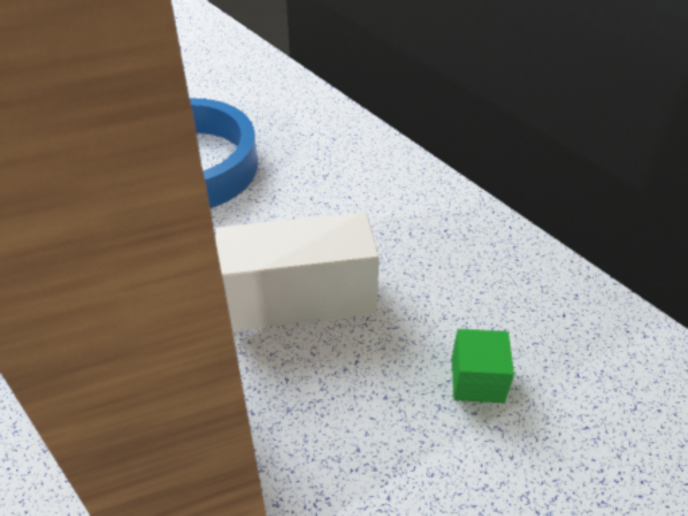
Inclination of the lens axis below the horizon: 46°
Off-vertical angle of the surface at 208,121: 0°
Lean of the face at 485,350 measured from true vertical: 90°
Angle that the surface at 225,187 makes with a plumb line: 0°
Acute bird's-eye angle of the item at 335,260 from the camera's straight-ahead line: 80°
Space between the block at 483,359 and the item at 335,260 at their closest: 4.8 centimetres
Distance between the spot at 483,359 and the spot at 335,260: 8.6 centimetres
